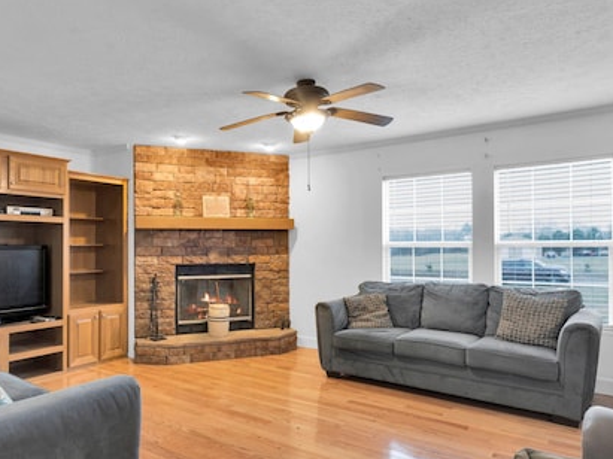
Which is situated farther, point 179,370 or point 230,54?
point 179,370

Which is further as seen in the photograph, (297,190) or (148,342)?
(297,190)

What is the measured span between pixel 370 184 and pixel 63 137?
3510 mm

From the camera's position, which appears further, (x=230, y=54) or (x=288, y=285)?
(x=288, y=285)

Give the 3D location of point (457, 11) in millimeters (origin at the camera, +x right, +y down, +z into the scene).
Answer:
(737, -1091, 2516)

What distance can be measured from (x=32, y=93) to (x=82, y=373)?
2809mm

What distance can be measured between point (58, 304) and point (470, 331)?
4.05 m

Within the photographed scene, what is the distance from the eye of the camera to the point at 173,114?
13.5 feet

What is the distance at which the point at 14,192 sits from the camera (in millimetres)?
4188

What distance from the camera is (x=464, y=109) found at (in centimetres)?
436

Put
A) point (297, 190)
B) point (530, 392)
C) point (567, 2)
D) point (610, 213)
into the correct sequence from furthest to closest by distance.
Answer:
point (297, 190), point (610, 213), point (530, 392), point (567, 2)

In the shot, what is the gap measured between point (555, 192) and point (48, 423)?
4.63 m

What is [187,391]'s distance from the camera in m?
4.06

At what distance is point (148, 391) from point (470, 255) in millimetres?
3482

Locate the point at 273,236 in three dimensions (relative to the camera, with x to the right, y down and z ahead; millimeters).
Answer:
(-442, 90, 6084)

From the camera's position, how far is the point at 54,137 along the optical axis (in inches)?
193

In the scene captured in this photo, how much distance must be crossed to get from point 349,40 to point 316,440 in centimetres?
250

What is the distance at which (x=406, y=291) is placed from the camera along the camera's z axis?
5.01 meters

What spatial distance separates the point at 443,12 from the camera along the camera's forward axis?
2.52 m

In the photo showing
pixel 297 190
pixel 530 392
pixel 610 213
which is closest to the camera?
pixel 530 392

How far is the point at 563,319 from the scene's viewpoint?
13.2 feet

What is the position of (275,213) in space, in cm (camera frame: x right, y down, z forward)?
(-42, -20, 603)

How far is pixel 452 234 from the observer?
17.3 ft
